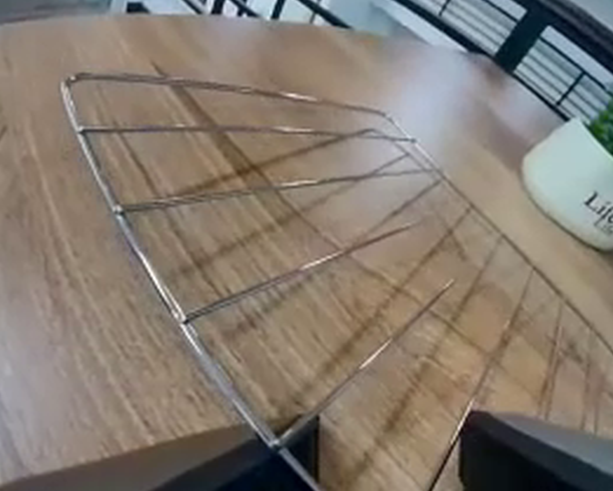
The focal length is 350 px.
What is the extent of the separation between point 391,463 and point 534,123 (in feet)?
1.767

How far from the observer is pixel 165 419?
0.100 m

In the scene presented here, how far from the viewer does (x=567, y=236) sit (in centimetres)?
25.6

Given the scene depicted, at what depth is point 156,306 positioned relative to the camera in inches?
4.75

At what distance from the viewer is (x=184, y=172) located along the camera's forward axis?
0.530 ft

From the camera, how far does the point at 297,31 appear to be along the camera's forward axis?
32.3cm

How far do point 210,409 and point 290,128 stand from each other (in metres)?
0.162

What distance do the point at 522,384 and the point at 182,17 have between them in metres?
0.349

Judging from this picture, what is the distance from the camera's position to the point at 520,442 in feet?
0.215

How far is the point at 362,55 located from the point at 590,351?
0.343 m

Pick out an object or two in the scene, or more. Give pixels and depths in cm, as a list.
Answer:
- rack [332, 231]: 16.9 cm

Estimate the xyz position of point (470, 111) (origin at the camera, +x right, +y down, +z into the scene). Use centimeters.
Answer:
(18.2, -15.6, 35.8)

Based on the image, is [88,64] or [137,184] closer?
[137,184]

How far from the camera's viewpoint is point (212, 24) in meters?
0.271

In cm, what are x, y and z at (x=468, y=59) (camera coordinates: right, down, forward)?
(28.2, -34.5, 55.2)

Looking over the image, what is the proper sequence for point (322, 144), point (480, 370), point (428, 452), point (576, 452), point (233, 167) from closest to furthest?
1. point (576, 452)
2. point (428, 452)
3. point (480, 370)
4. point (233, 167)
5. point (322, 144)

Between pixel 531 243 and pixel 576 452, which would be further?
pixel 531 243

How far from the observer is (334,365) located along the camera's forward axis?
126mm
